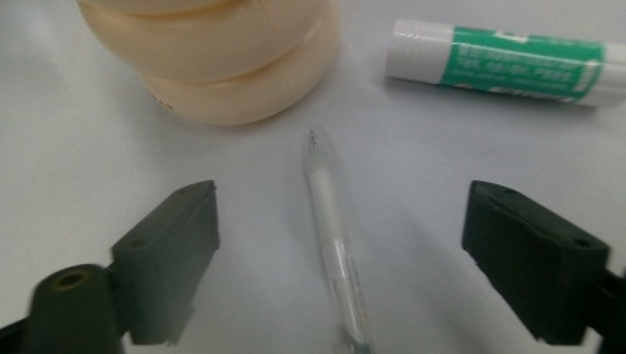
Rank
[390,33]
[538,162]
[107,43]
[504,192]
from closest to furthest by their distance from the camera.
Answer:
[504,192]
[107,43]
[538,162]
[390,33]

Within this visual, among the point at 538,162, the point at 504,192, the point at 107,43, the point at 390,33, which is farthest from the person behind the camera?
the point at 390,33

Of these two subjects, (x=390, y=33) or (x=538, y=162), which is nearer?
(x=538, y=162)

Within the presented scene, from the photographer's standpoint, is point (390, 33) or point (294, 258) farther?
point (390, 33)

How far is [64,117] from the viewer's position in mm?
172

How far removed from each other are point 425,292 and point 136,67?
139 mm

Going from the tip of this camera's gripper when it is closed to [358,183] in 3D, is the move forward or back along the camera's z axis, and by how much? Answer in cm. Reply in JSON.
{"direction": "forward", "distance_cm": 2.9}

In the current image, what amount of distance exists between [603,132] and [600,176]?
0.070 ft

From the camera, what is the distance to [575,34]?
0.157 metres

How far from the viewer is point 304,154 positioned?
14.9cm

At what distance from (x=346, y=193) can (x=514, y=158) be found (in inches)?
2.91

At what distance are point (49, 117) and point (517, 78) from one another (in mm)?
232

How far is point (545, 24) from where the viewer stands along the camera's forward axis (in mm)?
161

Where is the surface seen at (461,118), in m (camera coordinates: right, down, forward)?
(0.068, -0.027, 0.147)

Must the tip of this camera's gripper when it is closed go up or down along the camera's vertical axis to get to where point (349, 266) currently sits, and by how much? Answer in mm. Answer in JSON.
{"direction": "down", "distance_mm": 29}

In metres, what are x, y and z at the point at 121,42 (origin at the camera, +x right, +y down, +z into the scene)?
(-0.066, -0.046, 0.110)

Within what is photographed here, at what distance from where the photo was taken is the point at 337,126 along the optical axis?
0.153 metres

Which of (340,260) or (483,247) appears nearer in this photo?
(483,247)

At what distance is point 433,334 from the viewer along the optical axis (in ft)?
0.384

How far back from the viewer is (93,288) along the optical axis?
58 millimetres

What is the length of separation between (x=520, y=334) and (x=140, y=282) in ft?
0.411

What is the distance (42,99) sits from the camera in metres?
0.178

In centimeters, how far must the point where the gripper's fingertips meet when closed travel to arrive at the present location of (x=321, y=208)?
2.7

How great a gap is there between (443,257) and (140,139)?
0.498 feet

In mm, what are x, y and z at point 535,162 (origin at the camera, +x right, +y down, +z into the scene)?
(95, -6, 136)

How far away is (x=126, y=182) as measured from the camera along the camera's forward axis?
0.154 meters

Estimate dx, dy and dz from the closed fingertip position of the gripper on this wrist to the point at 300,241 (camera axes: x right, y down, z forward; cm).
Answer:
(-1.4, 2.1, 2.2)
